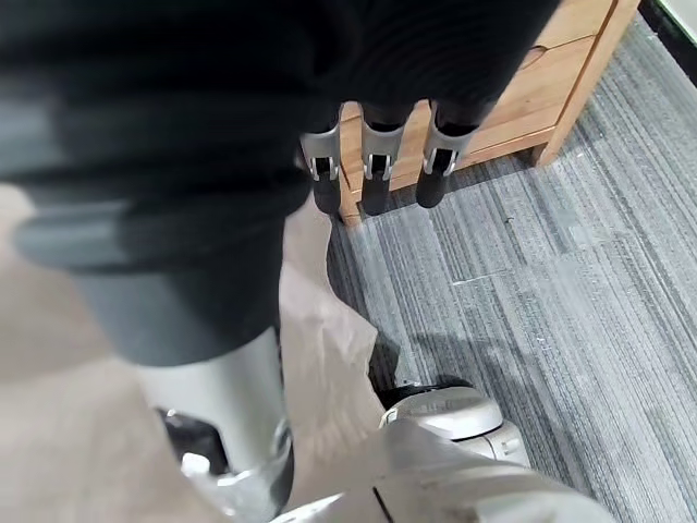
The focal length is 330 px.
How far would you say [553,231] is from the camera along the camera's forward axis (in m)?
0.53

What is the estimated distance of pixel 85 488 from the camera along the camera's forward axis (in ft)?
0.45

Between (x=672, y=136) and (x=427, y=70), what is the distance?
725 millimetres

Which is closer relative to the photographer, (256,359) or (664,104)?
(256,359)

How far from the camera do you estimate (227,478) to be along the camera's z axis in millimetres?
68

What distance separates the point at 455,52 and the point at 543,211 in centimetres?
57.9

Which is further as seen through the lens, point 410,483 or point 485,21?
point 410,483

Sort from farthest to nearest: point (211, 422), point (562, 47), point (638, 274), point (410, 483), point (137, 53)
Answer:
1. point (638, 274)
2. point (562, 47)
3. point (410, 483)
4. point (211, 422)
5. point (137, 53)

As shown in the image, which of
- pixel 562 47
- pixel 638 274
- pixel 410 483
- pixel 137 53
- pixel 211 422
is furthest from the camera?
pixel 638 274

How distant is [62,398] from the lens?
5.76 inches

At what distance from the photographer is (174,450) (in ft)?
0.22

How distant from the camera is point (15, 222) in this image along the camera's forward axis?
0.13 metres

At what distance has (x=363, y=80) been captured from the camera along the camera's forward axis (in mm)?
63

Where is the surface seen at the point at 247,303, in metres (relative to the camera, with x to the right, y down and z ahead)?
(-0.016, 0.005, 0.058)

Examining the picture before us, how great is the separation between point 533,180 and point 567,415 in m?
0.37

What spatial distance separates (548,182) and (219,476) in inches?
25.45

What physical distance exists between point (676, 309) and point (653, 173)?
8.61 inches

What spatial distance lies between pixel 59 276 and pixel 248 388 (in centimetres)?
15.2

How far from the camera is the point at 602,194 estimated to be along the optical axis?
0.53m

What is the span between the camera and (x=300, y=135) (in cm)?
5.8

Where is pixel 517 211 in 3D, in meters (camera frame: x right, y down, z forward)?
(0.298, -0.105, 0.555)

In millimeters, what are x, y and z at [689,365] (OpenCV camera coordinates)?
(484, 127, 446)

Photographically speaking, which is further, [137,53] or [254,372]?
[254,372]
